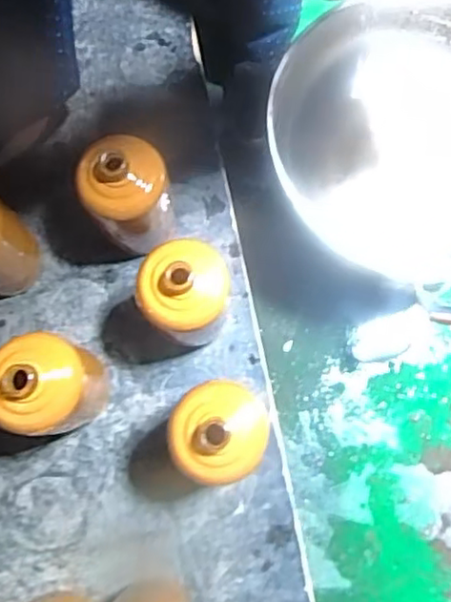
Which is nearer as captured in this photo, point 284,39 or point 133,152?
point 133,152

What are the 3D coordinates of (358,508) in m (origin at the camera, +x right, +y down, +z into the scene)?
(0.160, 0.243, 0.785)

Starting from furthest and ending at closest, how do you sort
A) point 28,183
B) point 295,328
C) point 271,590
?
point 295,328 → point 28,183 → point 271,590

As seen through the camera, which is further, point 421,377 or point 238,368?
point 421,377

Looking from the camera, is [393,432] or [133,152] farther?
[393,432]

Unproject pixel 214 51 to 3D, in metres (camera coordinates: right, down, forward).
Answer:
(-0.015, -0.326, 0.806)

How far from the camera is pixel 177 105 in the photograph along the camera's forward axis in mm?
771

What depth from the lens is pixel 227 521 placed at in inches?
26.88

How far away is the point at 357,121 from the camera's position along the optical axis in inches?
30.03

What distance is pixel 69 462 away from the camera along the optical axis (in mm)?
693

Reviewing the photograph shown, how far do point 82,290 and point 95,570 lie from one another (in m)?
0.28

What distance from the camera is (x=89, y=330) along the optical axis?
0.72 m

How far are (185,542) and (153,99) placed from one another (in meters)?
0.49

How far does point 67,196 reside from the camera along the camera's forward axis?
741 millimetres

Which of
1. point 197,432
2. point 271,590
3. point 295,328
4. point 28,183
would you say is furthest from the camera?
point 295,328

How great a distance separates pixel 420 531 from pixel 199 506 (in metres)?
0.28

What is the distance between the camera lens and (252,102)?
2.658ft

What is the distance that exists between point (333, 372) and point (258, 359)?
15.4cm

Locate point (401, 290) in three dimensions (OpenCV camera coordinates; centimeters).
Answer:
(22.8, -1.4, 81.6)

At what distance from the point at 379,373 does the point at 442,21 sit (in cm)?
43.8

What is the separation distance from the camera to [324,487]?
79.3 centimetres

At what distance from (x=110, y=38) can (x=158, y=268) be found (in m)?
0.38

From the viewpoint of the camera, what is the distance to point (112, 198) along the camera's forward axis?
57.8 cm
